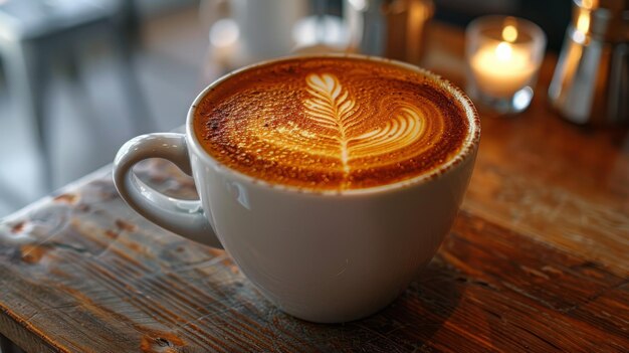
> how long is the thing, the cup handle seen at [156, 200]
In millimeters, please. Use a full sentence.
Measured along its longest side, the cup handle seen at [156, 200] is about 54 mm.
> Which is the far one, the cup handle seen at [156, 200] or the white cup rim seen at [385, 188]? Use a full sentence.
Of the cup handle seen at [156, 200] and the white cup rim seen at [385, 188], the more distant from the viewpoint is the cup handle.
> how far away is the white ceramic cup seen at [306, 224] from the camera in this shot
In millimeters, please. Use a full sentence.
The camera depth at the white ceramic cup seen at [306, 224] is 363 mm.
> Planning a pinch grasp on the white ceramic cup seen at [306, 224]: how wide is it (millimeters)? Use a full sentence.
The estimated width of the white ceramic cup seen at [306, 224] is 95 mm.
> Check whether the width of the cup handle seen at [156, 200] is under 14 mm.
no
> how big is the white cup rim seen at [385, 188] lengthwise
In millimeters, please. Use a full sentence.
In real life, the white cup rim seen at [385, 188] is about 107 mm long.
